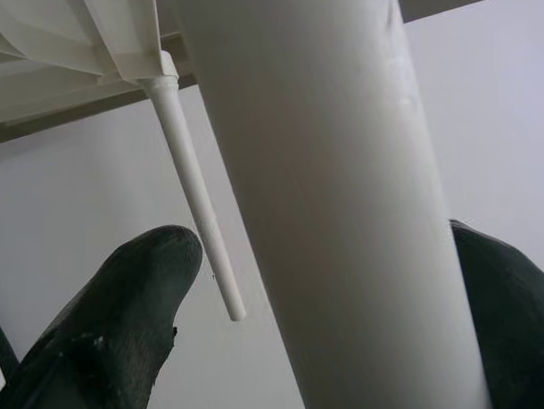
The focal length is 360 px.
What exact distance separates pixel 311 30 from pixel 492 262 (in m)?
0.053

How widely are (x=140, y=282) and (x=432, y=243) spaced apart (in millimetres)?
53

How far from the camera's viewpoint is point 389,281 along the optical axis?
0.056 m

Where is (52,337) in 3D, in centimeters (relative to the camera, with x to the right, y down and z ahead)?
(-3.7, 2.3, 6.1)

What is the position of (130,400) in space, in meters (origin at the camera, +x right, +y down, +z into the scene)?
(-0.025, 0.035, 0.064)

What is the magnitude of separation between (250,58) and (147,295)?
48 mm

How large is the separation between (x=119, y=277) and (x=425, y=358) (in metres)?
0.056

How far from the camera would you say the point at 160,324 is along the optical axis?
74 millimetres

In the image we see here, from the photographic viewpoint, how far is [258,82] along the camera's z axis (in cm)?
5.2

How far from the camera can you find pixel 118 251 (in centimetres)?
7.9

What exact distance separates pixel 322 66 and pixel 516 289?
51mm

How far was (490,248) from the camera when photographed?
0.230 ft

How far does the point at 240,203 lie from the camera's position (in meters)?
0.063

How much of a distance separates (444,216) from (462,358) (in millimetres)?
24

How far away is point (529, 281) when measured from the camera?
0.207 ft

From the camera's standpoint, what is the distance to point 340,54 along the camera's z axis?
0.051 metres

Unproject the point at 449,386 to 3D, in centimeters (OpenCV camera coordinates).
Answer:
(2.9, 3.0, 5.9)

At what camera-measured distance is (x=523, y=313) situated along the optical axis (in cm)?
6.1
